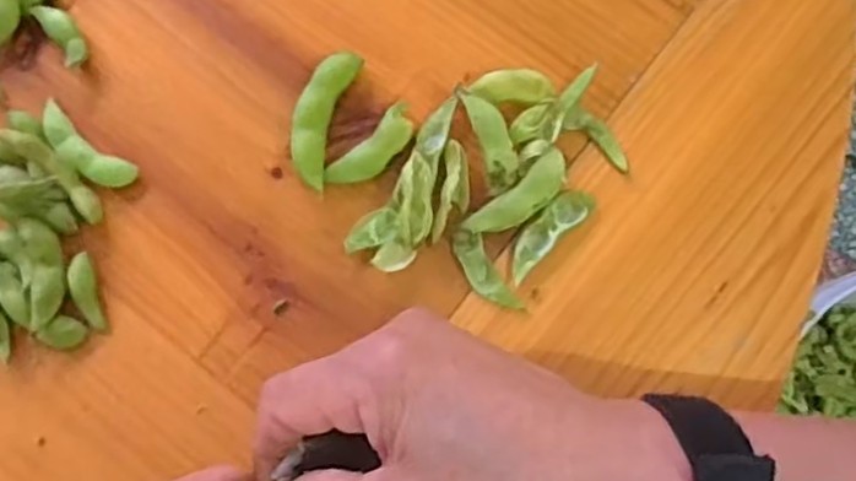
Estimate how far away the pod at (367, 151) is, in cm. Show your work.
Edges: (325, 181), (406, 105)
True size ≈ 4.5 cm
Size in the image = sqrt((406 - 325)^2 + (181 - 105)^2) = 111 px
Focal length ≈ 830 px
Depth = focal length * true size / size in the image = 830 * 4.5 / 111 = 33.6 cm
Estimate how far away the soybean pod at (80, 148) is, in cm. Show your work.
Edges: (44, 107), (135, 180)
True size ≈ 4.8 cm
Size in the image = sqrt((135 - 44)^2 + (180 - 107)^2) = 117 px
Depth = focal length * true size / size in the image = 830 * 4.8 / 117 = 34.1 cm
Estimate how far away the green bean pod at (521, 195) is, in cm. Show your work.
Edges: (473, 232), (563, 156)
True size ≈ 4.7 cm
Size in the image = sqrt((563 - 473)^2 + (232 - 156)^2) = 118 px
Depth = focal length * true size / size in the image = 830 * 4.7 / 118 = 33.1 cm
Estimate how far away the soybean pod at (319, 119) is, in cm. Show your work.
Edges: (349, 51), (308, 185)
True size ≈ 5.8 cm
Size in the image = sqrt((349 - 308)^2 + (185 - 51)^2) = 140 px
Depth = focal length * true size / size in the image = 830 * 5.8 / 140 = 34.4 cm
